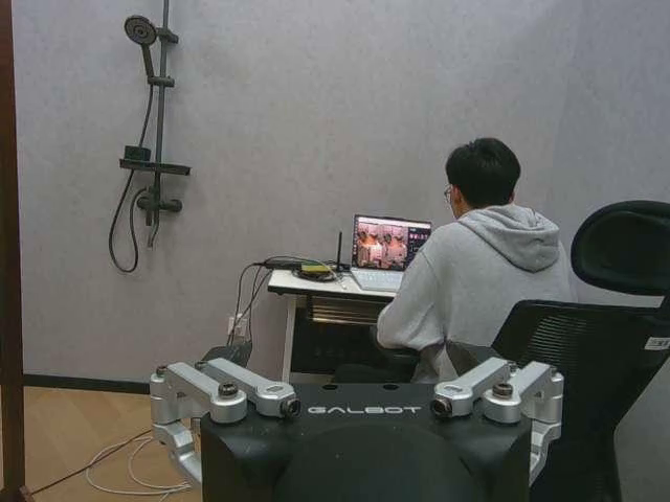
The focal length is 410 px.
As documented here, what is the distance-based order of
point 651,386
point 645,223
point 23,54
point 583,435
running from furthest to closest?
1. point 23,54
2. point 651,386
3. point 583,435
4. point 645,223

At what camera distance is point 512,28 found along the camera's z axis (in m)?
1.809

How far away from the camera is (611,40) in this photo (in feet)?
5.314

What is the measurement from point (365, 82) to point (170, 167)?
3.040 ft

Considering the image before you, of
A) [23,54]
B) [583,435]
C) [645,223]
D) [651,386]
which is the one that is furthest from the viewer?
[23,54]

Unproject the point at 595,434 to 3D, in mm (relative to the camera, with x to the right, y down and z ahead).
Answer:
(615, 422, 940)

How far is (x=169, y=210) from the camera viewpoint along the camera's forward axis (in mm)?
1850

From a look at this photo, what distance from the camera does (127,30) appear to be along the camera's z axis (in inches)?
60.90

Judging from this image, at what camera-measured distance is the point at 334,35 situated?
1776 mm

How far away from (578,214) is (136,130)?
1932mm

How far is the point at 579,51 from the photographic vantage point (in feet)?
5.914

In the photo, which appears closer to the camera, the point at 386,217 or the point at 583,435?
the point at 583,435

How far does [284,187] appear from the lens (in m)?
1.872

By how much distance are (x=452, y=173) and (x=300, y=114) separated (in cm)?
99.0

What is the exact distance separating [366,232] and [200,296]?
844 millimetres

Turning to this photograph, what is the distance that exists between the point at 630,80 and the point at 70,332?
2589 millimetres

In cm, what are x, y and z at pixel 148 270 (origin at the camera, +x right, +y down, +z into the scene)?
(-84.3, 8.1, 189.8)

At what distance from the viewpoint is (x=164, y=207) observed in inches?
71.22

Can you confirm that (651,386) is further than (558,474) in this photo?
Yes

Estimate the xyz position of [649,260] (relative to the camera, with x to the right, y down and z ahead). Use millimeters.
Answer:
(586, 15, 743)

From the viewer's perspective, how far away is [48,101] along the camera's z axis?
5.756 feet

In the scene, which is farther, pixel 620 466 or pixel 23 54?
pixel 23 54

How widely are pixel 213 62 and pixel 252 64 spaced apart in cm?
17.1
